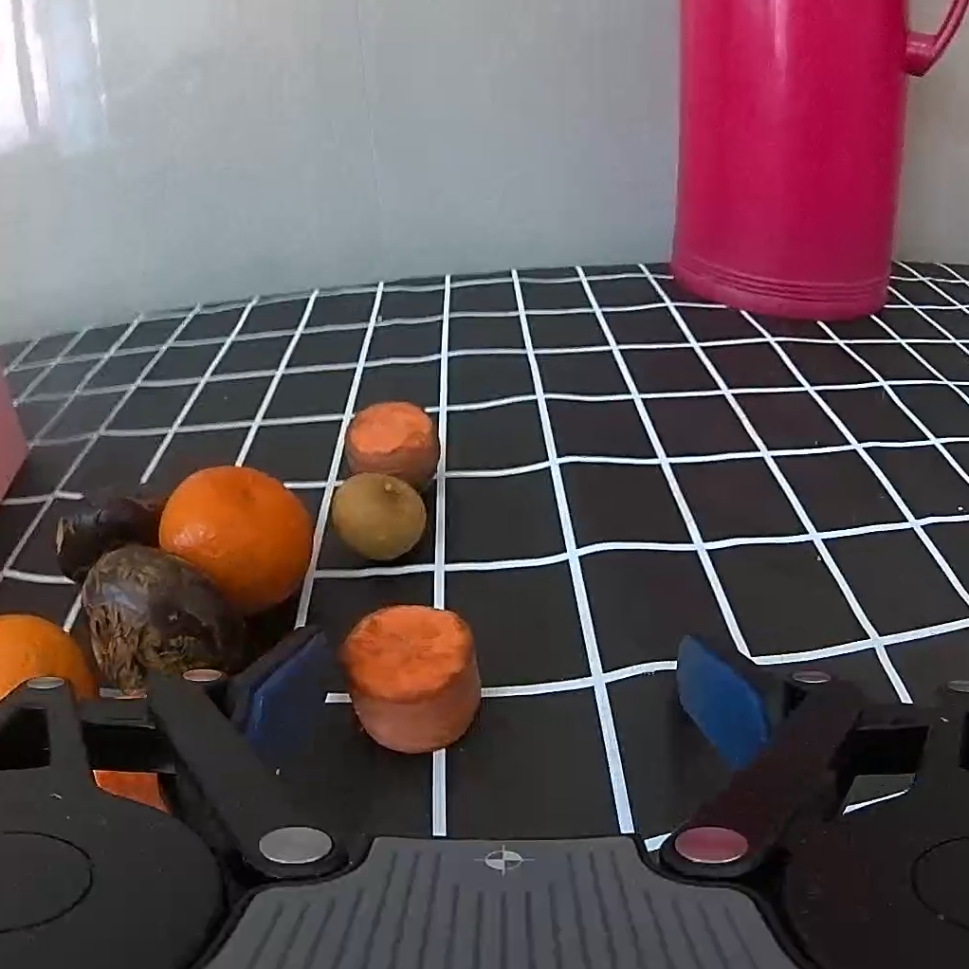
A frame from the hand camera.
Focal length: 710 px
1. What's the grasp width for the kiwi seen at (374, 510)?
2.7 cm
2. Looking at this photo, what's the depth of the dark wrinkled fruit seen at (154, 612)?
14.5 cm
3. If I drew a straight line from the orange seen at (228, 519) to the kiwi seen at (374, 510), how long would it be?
4.2 cm
